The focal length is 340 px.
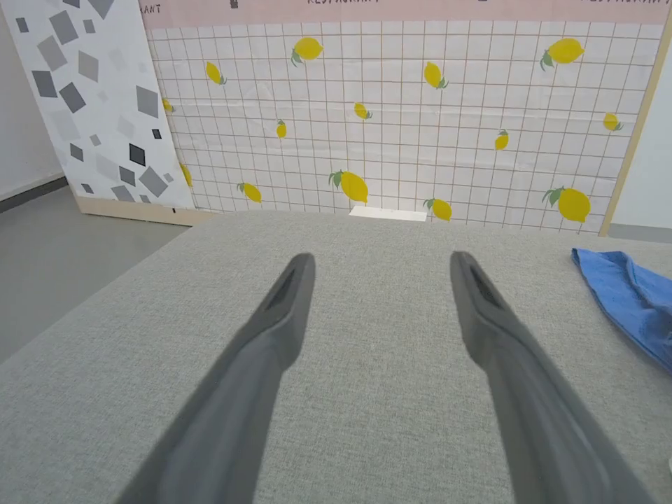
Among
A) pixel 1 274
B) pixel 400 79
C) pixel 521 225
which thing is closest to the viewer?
pixel 400 79

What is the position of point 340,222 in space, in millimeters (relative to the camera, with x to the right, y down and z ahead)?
(6, -40, 458)

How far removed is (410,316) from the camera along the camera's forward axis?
0.929 feet

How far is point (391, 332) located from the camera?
0.27m

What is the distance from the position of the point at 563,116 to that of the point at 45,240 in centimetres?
170.3

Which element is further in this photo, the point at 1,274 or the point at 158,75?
the point at 1,274

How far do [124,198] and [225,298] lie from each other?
1.22 metres

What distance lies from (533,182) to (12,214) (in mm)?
2033

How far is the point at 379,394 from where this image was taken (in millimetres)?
227

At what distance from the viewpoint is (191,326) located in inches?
12.05

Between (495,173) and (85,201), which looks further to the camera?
(85,201)

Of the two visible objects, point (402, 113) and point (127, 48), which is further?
point (127, 48)

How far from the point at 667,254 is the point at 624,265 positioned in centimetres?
9.8

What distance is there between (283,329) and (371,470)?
0.499 ft

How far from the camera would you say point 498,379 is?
0.07 meters

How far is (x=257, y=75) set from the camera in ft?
2.94

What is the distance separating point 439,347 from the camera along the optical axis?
9.94 inches

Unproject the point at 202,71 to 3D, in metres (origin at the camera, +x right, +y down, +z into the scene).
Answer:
(-0.365, -0.497, 0.937)

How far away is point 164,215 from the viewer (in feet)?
4.24

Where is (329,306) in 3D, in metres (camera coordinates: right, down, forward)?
(-0.006, 0.047, 0.305)

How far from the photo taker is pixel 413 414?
8.38 inches

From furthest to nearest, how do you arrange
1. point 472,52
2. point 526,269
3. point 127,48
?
point 127,48 → point 472,52 → point 526,269

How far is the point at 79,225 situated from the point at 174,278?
51.61 inches
